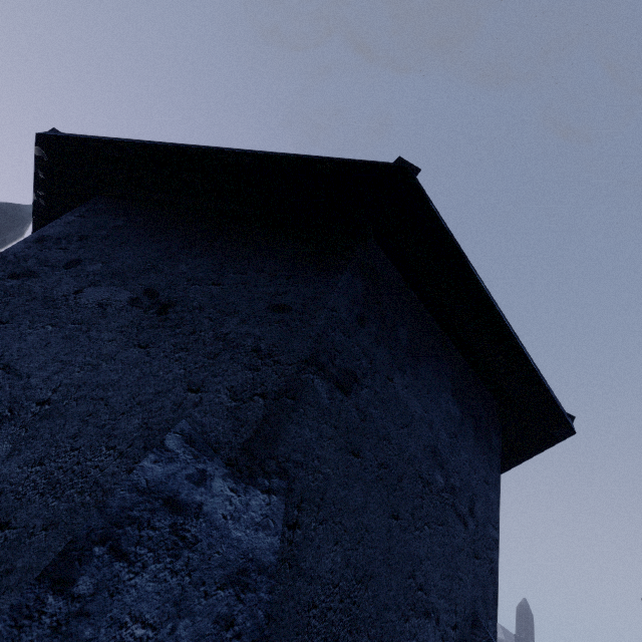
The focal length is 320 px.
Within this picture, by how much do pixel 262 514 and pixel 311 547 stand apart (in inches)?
20.7

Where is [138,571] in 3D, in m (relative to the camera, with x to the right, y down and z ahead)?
(-0.56, 0.78, 1.00)

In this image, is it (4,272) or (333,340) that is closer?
(333,340)

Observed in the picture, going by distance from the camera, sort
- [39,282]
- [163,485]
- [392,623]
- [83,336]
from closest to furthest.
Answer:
[163,485] → [392,623] → [83,336] → [39,282]

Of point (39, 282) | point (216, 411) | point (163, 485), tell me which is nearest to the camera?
point (163, 485)

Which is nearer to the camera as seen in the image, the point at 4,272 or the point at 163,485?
the point at 163,485

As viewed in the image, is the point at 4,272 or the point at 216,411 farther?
the point at 4,272

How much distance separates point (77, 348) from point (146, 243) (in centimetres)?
128

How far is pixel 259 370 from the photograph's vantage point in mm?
2002

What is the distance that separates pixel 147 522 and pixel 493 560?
130 inches

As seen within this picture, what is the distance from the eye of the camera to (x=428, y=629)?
2.21 meters

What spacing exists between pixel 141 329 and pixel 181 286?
481 mm

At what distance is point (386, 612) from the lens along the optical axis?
6.56 ft

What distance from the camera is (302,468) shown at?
1.85m

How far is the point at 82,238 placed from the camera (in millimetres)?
3230

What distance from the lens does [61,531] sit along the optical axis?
57.9 inches

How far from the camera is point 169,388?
196cm

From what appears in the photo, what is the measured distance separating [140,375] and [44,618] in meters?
1.38

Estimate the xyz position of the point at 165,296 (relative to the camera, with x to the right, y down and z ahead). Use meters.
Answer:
(-1.23, -0.19, 2.54)

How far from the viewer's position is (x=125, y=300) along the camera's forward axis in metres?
2.54

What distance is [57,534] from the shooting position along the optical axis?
1.46 metres

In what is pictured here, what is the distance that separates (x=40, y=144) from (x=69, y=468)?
3.72 meters

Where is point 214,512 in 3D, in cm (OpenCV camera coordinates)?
(-44, 79, 133)
